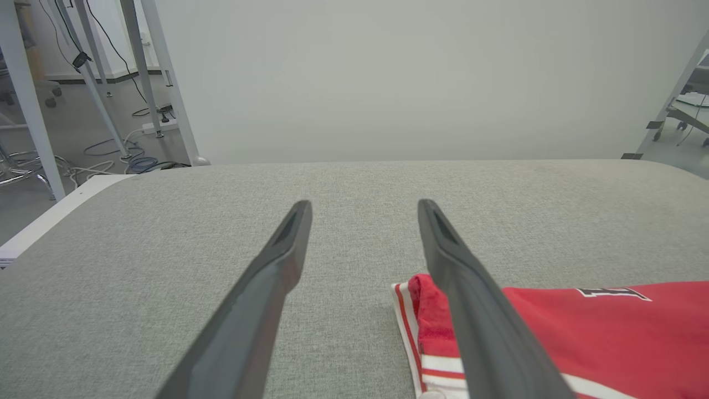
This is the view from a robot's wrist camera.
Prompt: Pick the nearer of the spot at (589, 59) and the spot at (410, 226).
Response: spot at (410, 226)

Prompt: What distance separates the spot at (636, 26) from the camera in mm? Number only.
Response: 540

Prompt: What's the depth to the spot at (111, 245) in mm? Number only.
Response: 282

